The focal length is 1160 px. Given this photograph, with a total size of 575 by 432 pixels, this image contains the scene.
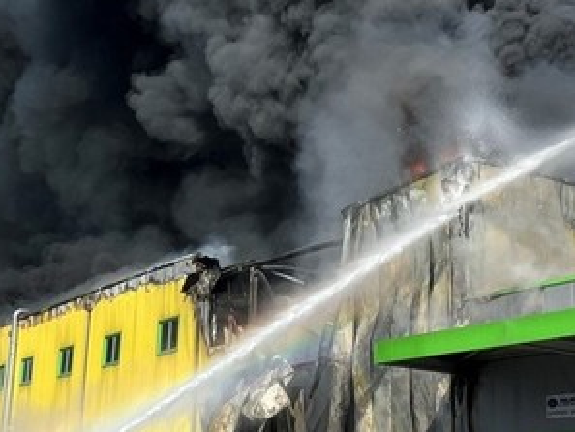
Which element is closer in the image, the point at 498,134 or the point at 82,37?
the point at 498,134

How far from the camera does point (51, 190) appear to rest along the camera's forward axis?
173 feet

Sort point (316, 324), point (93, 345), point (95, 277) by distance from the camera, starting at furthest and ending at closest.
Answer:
1. point (95, 277)
2. point (93, 345)
3. point (316, 324)

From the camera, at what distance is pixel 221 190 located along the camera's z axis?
43.0 metres

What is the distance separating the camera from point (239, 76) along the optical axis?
36.7m

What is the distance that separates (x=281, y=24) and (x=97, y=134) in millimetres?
13928

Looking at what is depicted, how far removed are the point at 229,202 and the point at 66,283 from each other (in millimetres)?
9775

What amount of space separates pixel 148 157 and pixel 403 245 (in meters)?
25.9

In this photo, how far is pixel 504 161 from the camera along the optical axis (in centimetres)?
2382

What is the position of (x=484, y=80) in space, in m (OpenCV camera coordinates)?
(5.05, -3.47, 29.50)

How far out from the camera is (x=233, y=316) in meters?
29.4

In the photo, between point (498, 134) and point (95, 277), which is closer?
point (498, 134)

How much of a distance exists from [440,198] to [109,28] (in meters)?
29.3

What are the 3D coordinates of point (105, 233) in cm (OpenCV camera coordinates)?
(-755, 70, 4836)

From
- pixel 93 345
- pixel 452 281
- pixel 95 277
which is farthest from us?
pixel 95 277

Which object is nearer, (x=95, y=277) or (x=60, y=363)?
(x=60, y=363)

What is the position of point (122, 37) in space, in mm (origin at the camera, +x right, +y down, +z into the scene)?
(-6961, -7538, 48791)

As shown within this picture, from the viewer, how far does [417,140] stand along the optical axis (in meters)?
28.6

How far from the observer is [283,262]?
96.3ft

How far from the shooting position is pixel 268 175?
38.1 meters

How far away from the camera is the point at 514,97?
29370 millimetres

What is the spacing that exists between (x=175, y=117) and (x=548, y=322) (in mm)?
28359

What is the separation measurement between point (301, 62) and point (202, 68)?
7.45 m
